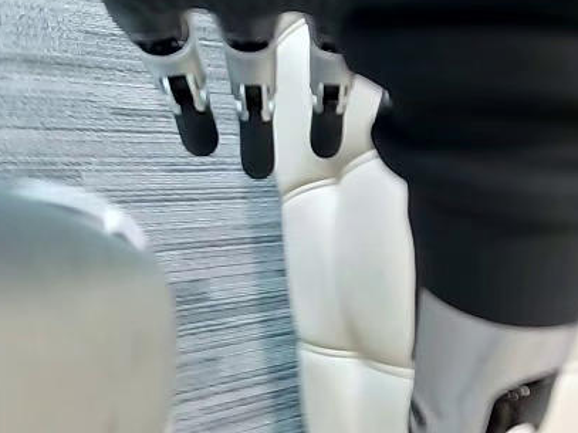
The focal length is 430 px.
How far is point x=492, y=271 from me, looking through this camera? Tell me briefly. Depth: 6.2 cm.
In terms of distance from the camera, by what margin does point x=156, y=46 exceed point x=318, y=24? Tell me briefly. Just about 4.7 cm.
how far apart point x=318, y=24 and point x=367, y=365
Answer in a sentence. They're about 39.0 cm apart.
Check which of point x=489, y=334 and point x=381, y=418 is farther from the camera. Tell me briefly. Looks like point x=381, y=418.
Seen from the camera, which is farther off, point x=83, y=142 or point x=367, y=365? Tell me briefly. Point x=83, y=142.
